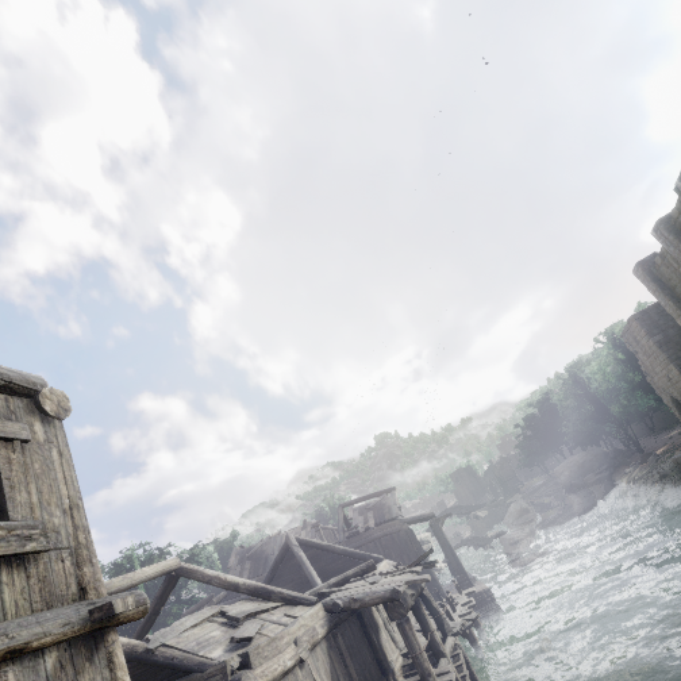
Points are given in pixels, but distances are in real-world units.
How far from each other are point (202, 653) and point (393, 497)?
2641 centimetres

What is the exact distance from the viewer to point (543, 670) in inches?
592

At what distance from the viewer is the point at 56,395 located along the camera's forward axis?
542 centimetres

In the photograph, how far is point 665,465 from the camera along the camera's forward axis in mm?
35257

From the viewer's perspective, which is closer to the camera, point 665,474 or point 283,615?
point 283,615

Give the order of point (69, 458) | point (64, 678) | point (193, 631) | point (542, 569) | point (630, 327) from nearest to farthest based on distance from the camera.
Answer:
point (64, 678) < point (69, 458) < point (193, 631) < point (542, 569) < point (630, 327)

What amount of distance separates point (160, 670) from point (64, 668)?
680 cm

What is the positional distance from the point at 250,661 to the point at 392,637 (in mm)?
9390

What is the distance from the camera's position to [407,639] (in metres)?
11.7

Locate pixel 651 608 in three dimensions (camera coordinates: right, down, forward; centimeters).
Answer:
(1227, 1061, 1584)

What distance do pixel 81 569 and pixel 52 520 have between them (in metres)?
0.60

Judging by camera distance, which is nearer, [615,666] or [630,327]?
[615,666]

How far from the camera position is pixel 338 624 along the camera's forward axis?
12680 millimetres

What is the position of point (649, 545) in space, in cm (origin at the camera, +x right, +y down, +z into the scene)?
(1713, 1144, 2262)

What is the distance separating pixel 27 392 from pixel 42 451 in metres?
0.79

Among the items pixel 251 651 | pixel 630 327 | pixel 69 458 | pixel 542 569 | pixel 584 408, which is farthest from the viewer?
pixel 584 408

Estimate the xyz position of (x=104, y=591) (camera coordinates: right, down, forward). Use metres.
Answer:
(-2.51, 2.71, 4.47)

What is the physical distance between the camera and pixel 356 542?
29.8 metres

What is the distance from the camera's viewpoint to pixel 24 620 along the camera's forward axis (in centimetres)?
364

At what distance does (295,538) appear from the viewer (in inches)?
883

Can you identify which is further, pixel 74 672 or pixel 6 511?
pixel 6 511

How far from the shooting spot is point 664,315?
98.6ft

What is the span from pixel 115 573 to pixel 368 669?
100ft
